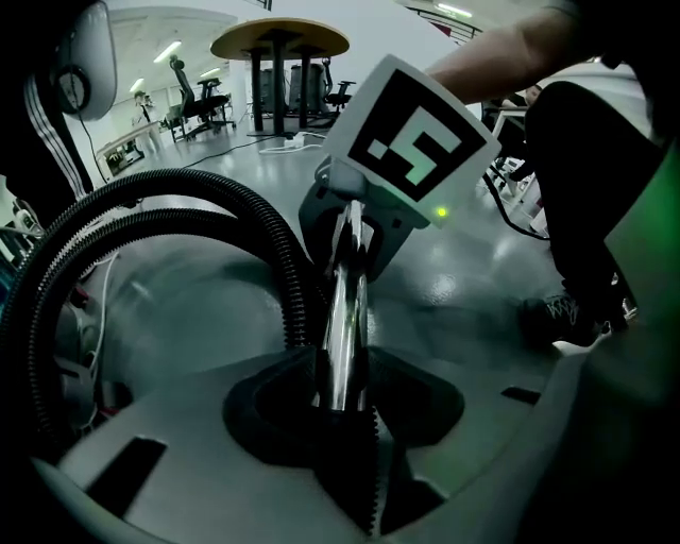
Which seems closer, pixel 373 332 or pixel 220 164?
pixel 373 332

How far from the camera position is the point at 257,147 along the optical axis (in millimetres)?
680

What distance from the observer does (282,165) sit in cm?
50.3

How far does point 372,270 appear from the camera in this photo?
193 mm

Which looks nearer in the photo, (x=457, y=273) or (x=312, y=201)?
(x=312, y=201)

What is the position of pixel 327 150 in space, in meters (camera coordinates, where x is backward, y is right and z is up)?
(-0.090, -0.007, 0.077)

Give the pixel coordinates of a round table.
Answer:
[279,41]

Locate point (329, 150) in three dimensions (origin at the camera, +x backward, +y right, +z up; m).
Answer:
(-0.089, -0.006, 0.076)

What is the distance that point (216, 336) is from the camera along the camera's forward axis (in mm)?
161

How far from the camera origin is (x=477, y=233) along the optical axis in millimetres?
386

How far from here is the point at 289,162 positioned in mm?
529

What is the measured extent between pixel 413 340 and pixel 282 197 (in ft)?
1.304

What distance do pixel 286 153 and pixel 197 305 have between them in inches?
27.72

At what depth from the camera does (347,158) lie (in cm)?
9.0

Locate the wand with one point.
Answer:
(345, 309)

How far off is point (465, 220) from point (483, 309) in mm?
330

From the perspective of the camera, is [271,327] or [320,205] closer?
[320,205]

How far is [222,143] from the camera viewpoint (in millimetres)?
805

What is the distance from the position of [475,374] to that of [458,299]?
4.86 inches
